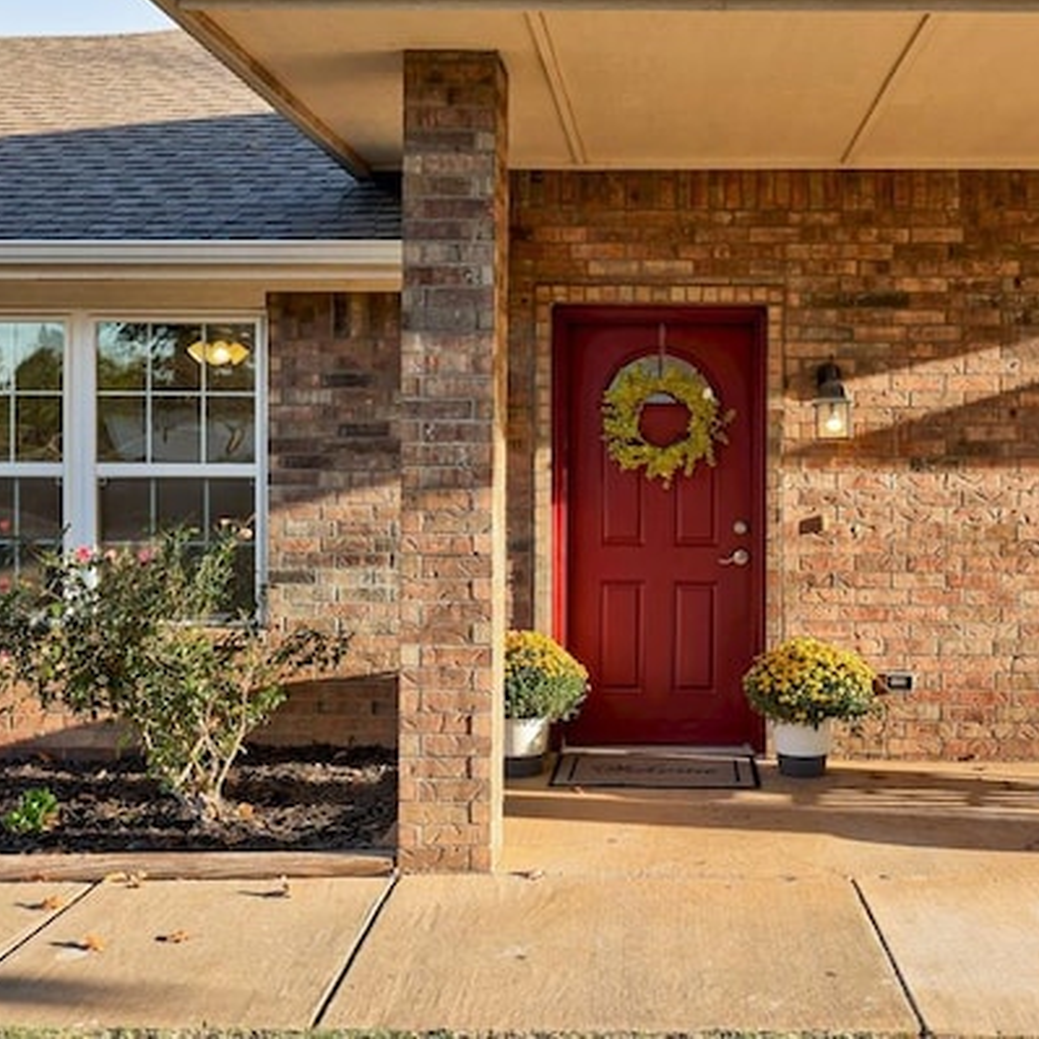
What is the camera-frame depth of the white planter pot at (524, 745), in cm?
695.7
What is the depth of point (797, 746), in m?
6.95
